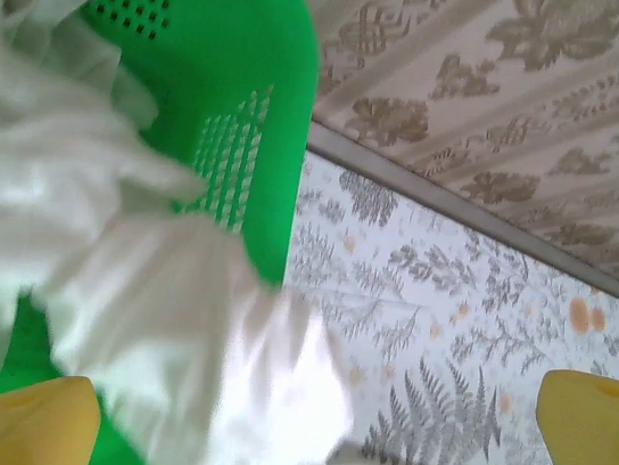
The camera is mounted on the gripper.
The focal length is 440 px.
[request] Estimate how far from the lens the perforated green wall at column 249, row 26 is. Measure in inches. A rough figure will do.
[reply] 9 in
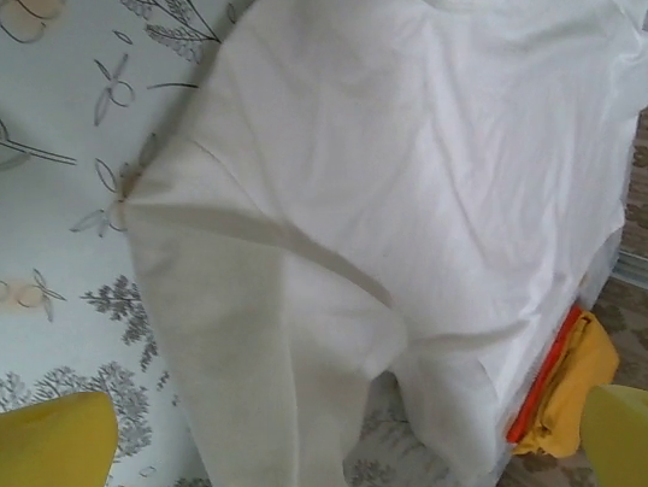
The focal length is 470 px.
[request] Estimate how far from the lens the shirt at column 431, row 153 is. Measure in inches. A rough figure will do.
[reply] 10 in
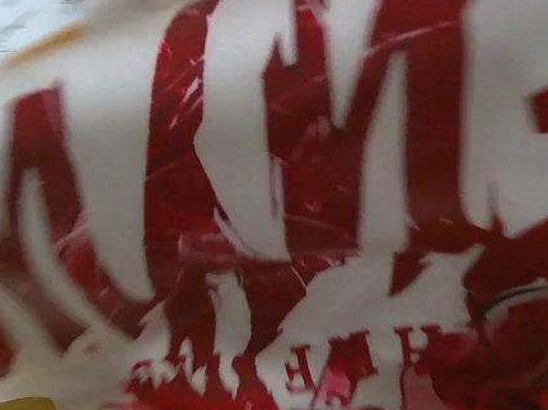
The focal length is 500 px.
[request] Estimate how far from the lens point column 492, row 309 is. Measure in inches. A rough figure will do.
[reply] 4 in
